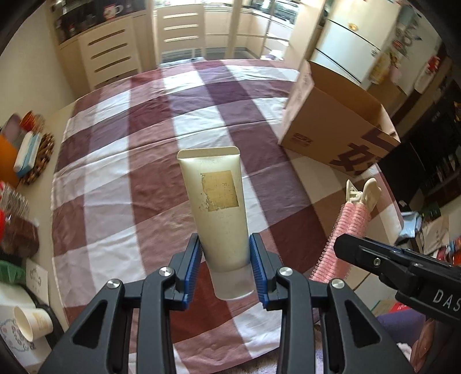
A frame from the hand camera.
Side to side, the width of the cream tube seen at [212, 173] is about 3.2 cm.
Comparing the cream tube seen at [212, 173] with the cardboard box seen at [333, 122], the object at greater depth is the cardboard box.
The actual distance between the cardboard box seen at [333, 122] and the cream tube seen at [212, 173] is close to 26.5 cm.
